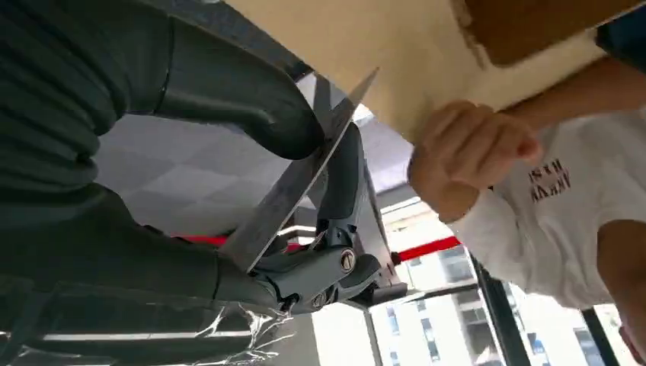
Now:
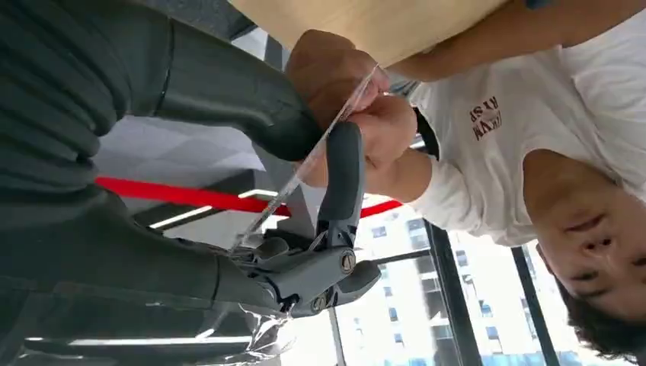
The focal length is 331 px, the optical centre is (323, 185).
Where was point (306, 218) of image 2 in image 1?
hidden
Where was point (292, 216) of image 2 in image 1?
hidden
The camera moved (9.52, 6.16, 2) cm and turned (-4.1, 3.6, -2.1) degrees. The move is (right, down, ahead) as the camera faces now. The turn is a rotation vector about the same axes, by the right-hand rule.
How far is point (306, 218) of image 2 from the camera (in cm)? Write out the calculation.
Match in image 1: hidden, so can't triangulate
Depth ≈ 108.5 cm
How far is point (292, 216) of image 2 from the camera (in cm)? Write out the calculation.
Match in image 1: hidden, so can't triangulate
Depth ≈ 110.9 cm
